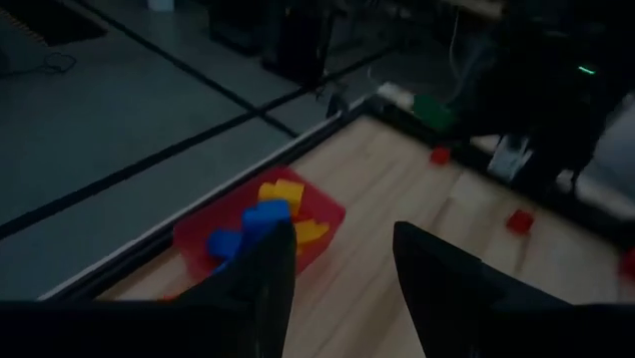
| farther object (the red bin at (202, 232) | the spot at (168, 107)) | The spot at (168, 107). |
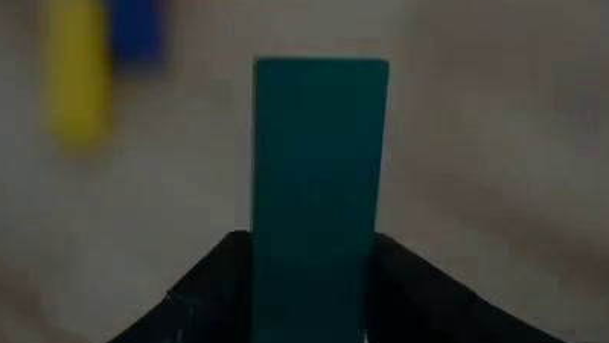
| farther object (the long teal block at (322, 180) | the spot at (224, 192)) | The spot at (224, 192). |
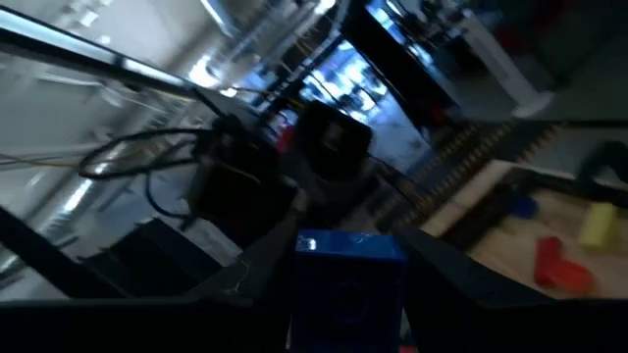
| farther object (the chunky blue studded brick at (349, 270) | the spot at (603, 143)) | The spot at (603, 143). |
